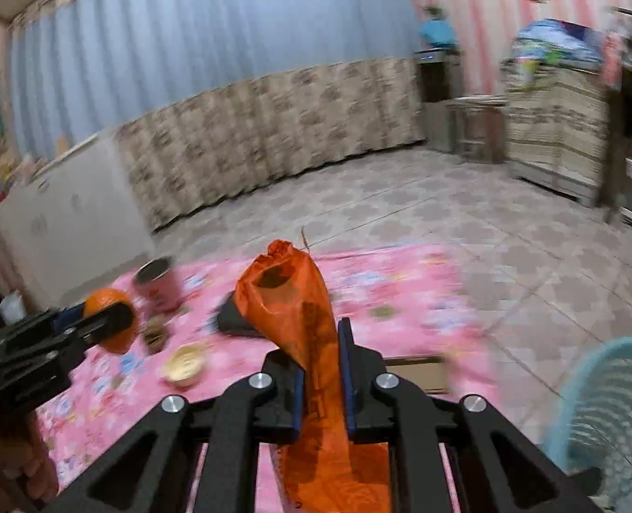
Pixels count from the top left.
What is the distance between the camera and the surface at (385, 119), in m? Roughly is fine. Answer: 2.53 m.
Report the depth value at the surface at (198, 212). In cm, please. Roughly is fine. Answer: 233 cm.
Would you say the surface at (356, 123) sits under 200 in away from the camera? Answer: Yes.
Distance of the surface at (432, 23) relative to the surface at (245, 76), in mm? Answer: 1801 mm.
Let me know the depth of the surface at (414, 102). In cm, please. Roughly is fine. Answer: 250 cm.
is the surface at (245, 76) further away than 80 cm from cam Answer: Yes.
